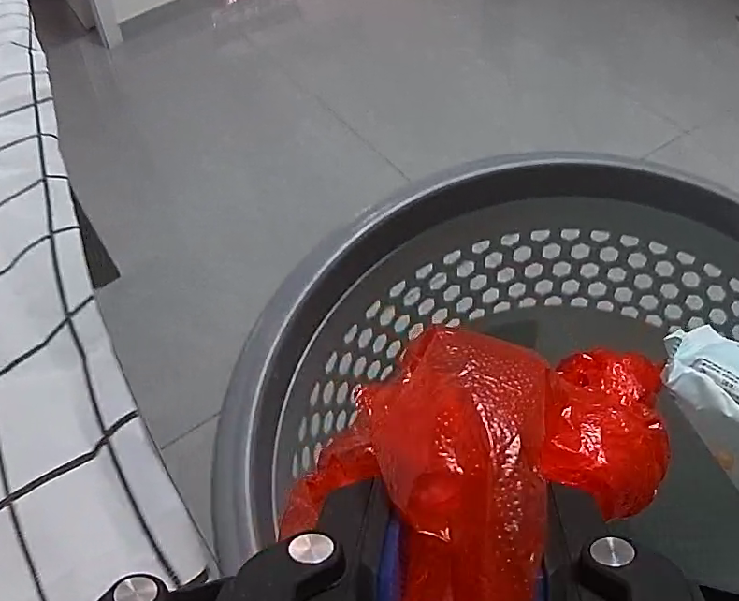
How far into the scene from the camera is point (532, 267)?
0.880 ft

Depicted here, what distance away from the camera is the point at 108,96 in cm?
168.5

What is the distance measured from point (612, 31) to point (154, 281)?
165.6 cm

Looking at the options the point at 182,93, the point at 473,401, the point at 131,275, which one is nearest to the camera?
the point at 473,401

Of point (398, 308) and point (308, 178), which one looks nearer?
point (398, 308)

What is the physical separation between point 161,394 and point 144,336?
5.62 inches

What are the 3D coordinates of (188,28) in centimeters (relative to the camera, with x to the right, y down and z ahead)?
(-71.8, -101.0, 193.1)

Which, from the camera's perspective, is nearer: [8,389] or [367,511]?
[367,511]

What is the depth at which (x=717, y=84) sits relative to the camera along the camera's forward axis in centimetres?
148.9

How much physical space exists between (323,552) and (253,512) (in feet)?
0.261

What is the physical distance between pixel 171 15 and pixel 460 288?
2.269 metres

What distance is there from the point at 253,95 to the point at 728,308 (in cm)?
154.4

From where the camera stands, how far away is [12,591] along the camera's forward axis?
0.387 ft

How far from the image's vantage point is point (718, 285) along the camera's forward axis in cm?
23.5

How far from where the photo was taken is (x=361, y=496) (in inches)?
3.73

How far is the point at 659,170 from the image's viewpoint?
222 mm

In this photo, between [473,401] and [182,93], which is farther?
[182,93]

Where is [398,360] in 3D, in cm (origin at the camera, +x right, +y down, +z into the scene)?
(1.3, 2.8, 26.9)

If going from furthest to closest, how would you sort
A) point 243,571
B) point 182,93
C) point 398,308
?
point 182,93 > point 398,308 > point 243,571

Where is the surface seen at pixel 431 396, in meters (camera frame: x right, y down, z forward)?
(0.011, 0.017, 0.101)

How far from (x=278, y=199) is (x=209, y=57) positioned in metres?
0.818

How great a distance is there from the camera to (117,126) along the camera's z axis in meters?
1.562

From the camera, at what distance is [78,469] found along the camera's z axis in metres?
0.139
